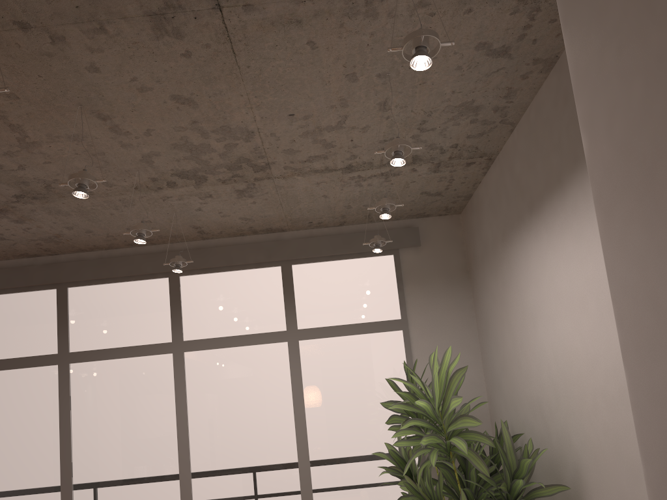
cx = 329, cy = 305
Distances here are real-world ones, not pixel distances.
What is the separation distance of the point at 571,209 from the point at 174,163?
2.34 m

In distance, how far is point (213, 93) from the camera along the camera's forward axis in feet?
9.39

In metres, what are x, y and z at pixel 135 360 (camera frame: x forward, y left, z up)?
(5.08, 1.72, -0.48)

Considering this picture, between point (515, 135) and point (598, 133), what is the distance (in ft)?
8.86

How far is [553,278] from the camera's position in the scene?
3222 millimetres

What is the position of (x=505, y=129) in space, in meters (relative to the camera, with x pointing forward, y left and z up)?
(3.60, -1.11, 1.10)

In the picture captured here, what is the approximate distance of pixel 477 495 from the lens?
3.72m

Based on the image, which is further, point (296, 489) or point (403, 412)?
point (296, 489)

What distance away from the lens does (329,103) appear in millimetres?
3065

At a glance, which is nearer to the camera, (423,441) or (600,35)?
(600,35)

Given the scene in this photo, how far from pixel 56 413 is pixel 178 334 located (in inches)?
49.0

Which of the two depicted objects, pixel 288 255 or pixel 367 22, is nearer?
pixel 367 22

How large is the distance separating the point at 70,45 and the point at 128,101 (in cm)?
47

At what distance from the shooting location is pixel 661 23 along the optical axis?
2.82ft

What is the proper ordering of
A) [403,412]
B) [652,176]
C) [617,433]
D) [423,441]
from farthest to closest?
1. [403,412]
2. [423,441]
3. [617,433]
4. [652,176]

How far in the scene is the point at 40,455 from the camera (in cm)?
496

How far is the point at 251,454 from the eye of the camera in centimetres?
492

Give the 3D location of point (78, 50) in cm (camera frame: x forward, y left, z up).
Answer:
(243, 106, 108)

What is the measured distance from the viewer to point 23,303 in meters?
5.19

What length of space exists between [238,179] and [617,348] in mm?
2585

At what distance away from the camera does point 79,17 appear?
7.34 feet

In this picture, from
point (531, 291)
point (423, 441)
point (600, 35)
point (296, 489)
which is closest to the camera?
point (600, 35)

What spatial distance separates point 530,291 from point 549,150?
0.91m
